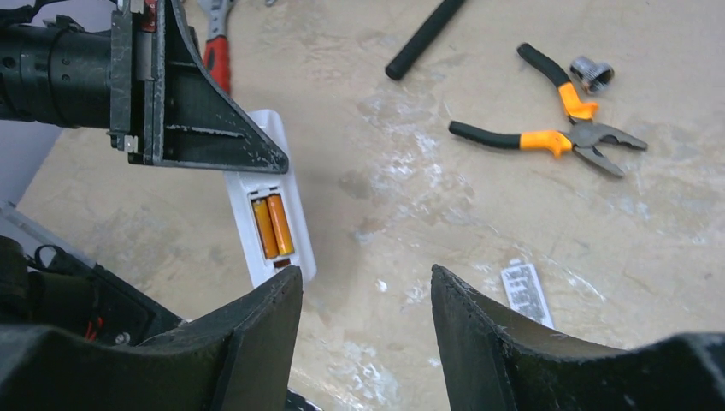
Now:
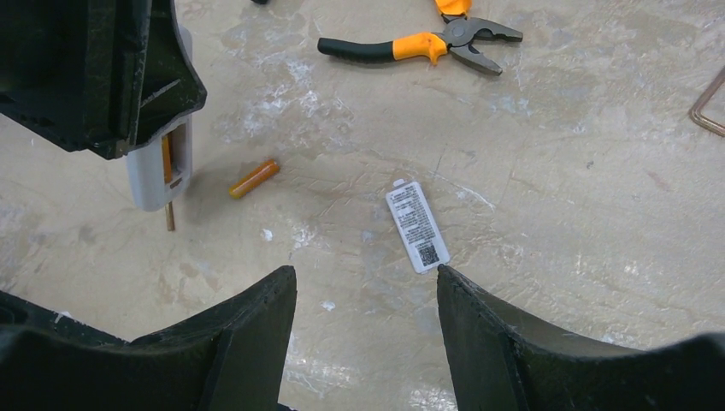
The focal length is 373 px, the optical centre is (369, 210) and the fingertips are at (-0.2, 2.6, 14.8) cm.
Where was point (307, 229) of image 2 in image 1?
[421, 287]
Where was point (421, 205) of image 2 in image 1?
[535, 286]
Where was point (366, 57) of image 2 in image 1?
[492, 143]
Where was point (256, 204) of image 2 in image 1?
[375, 256]
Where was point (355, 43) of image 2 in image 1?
[484, 130]
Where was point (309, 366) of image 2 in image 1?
out of view
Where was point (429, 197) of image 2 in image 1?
[542, 279]
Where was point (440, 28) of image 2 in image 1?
[566, 127]
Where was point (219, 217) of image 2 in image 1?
[338, 262]
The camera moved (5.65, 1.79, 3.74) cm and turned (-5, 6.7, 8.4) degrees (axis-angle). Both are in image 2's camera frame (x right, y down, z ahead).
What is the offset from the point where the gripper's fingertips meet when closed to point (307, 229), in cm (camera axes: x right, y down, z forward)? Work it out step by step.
Match in image 1: (421, 287)
Lens distortion: small
With the camera's turn undone = (421, 287) rotated by (5, -6.7, -8.4) degrees = (385, 248)
Parallax in x = 385 - 307 = 78 px
Pixels from centre = 385 - 369 = 16 px
Depth = (focal length * move right - pixels from centre * move ahead) / parallax = (373 * 5.65 - 16 * 3.74) / 78 = (2107.45 - 59.84) / 78 = 2047.61 / 78 = 26.3 cm
Right of the camera = (x - centre x) * depth / focal length = (307 - 369) * 26.3 / 373 = -4.4 cm
Down from the camera = (y - centre y) * depth / focal length = (229 - 210) * 26.3 / 373 = 1.3 cm
Offset = (right, down, depth) - fingertips = (-4.4, 1.3, 26.3) - (-0.2, 2.6, 14.8) = (-4.2, -1.3, 11.5) cm
Between the fingers? no
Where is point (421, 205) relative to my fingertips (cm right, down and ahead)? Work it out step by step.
Match in image 1: (535, 286)
Lens distortion: small
With the camera's turn undone = (535, 286) rotated by (5, -6.7, -8.4) degrees = (490, 230)
Parallax in x = 490 - 421 = 69 px
Pixels from centre = 490 - 369 = 121 px
Depth = (focal length * move right - pixels from centre * move ahead) / parallax = (373 * 5.65 - 121 * 3.74) / 69 = (2107.45 - 452.54) / 69 = 1654.91 / 69 = 24.0 cm
Right of the camera = (x - centre x) * depth / focal length = (421 - 369) * 24.0 / 373 = 3.3 cm
Down from the camera = (y - centre y) * depth / focal length = (205 - 210) * 24.0 / 373 = -0.3 cm
Offset = (right, down, depth) - fingertips = (3.3, -0.3, 24.0) - (-0.2, 2.6, 14.8) = (3.5, -2.9, 9.2) cm
Between the fingers? no
